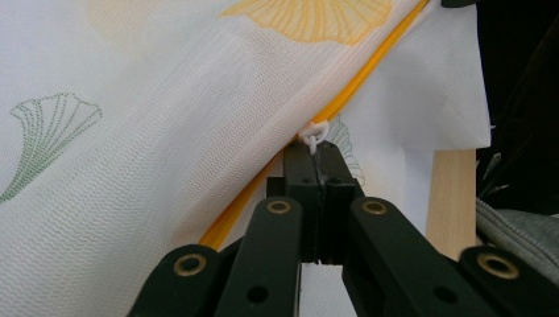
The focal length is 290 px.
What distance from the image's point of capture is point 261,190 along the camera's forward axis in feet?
0.360

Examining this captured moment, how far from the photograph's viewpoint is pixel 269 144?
0.330 ft

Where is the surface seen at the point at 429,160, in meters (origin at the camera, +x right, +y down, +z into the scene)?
(0.096, 0.001, 0.184)

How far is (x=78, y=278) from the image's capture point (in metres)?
0.082

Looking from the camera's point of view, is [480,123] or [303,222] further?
[480,123]

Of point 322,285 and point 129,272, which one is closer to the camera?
point 129,272

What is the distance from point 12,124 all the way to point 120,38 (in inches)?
2.08

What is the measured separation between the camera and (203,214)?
95mm

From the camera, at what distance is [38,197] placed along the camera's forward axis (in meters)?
0.094

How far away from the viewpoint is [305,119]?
0.346 feet

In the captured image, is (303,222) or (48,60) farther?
(48,60)

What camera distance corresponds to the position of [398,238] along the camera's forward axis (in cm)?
6.1

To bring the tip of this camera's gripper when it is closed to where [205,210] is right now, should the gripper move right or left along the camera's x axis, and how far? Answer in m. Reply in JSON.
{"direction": "left", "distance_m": 0.035}

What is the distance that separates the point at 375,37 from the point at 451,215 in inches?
5.80

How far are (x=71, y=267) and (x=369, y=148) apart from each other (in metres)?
0.143

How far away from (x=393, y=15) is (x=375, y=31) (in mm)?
13

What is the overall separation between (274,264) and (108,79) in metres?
0.105

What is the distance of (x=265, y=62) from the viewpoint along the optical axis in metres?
0.120

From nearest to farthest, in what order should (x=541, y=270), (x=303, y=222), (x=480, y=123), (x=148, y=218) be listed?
1. (x=303, y=222)
2. (x=148, y=218)
3. (x=480, y=123)
4. (x=541, y=270)

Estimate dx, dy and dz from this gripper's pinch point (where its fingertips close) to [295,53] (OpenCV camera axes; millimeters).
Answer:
(-3, -46, 9)

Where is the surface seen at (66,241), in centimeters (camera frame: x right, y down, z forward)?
(-6.5, 2.5, 8.6)

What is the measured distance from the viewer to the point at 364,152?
161 mm

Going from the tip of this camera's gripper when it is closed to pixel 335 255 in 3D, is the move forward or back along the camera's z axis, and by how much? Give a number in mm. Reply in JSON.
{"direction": "back", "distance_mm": 27}

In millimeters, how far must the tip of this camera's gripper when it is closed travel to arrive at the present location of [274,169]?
13

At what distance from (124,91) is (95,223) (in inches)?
2.10

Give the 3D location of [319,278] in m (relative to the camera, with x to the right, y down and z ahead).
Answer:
(0.017, 0.051, 0.123)

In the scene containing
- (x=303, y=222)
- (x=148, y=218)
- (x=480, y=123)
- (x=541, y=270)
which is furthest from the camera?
(x=541, y=270)
